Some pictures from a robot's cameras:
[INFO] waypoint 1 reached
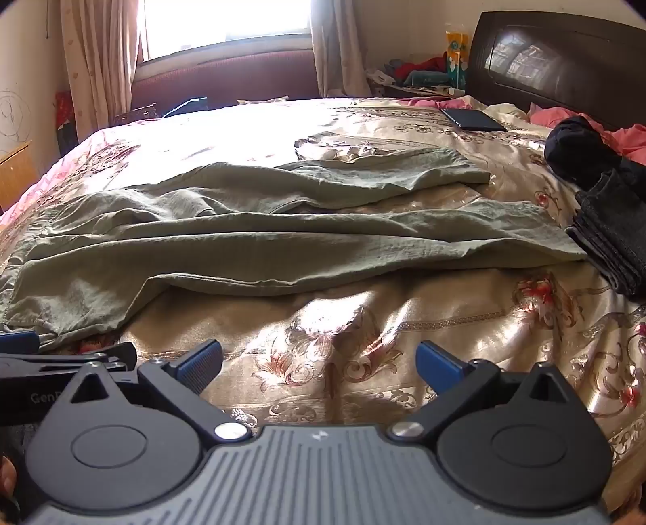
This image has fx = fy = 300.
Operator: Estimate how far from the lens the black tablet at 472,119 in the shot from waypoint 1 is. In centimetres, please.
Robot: Roughly 80.8 cm from the viewpoint.
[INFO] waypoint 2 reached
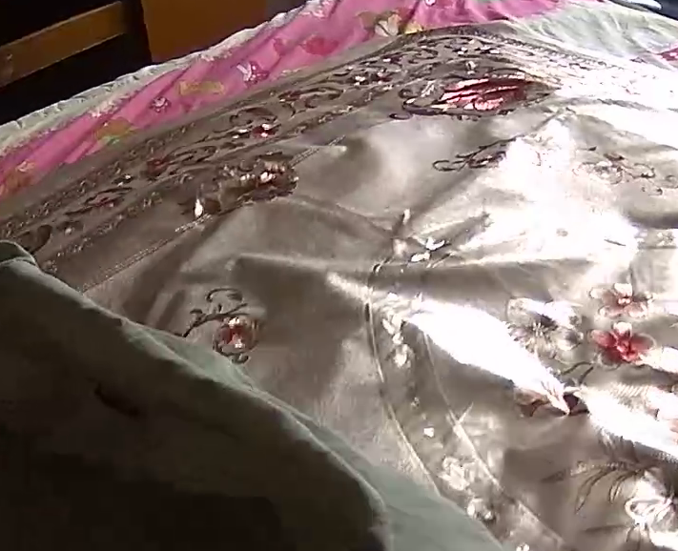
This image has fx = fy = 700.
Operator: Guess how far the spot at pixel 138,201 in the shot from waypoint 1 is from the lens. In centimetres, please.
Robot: The spot at pixel 138,201 in the shot from waypoint 1 sits about 38.7 cm away.
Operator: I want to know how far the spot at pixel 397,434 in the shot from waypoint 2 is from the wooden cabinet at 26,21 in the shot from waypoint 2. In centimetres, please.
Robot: I get 123.4 cm.
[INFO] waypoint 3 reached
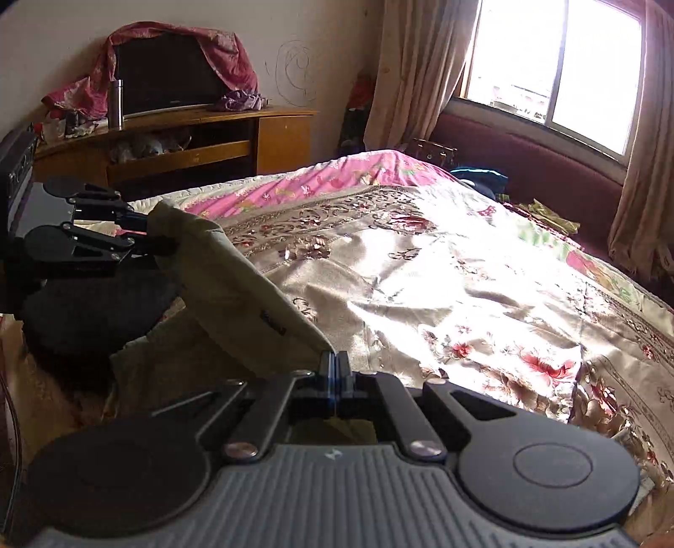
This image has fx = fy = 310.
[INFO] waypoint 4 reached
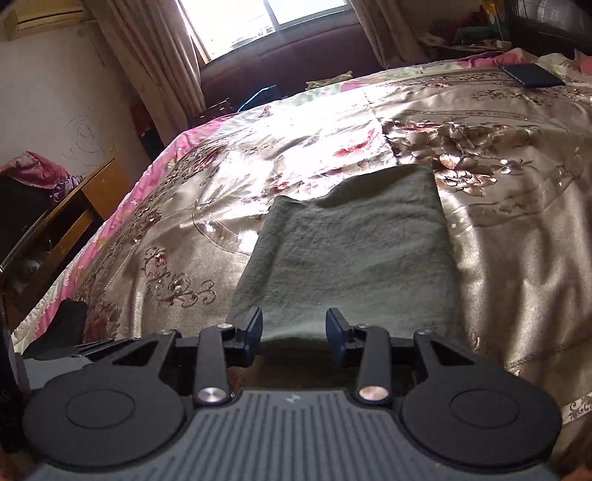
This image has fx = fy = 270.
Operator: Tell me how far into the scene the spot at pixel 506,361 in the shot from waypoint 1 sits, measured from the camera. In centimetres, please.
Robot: Approximately 18.9 cm.
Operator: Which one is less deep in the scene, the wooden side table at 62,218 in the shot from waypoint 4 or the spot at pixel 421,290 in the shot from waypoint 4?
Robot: I'd say the spot at pixel 421,290 in the shot from waypoint 4.
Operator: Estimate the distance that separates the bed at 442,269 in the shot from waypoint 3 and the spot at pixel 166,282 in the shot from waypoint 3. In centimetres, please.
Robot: Roughly 49.8 cm.
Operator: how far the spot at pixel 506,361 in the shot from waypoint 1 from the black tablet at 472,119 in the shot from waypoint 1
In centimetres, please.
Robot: Just about 91.7 cm.
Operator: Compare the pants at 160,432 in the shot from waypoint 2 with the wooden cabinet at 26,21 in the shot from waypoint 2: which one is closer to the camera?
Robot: It looks like the pants is nearer.
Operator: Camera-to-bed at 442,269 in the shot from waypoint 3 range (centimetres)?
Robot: The bed at 442,269 in the shot from waypoint 3 sits about 59.5 cm away.
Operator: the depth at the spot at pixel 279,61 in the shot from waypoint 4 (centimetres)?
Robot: Around 176.7 cm.
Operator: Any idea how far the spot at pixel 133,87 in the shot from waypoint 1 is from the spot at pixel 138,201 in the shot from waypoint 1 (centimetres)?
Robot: About 210.3 cm, straight-line.
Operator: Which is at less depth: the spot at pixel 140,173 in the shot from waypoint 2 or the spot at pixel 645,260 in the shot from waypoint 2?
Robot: I'd say the spot at pixel 645,260 in the shot from waypoint 2.
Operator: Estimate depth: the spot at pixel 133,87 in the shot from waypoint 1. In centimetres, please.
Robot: I'd estimate 163.3 cm.
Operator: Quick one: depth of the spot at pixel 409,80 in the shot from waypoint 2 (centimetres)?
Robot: Looks like 78.4 cm.
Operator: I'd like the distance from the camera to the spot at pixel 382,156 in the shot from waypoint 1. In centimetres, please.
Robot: Roughly 46.0 cm from the viewpoint.
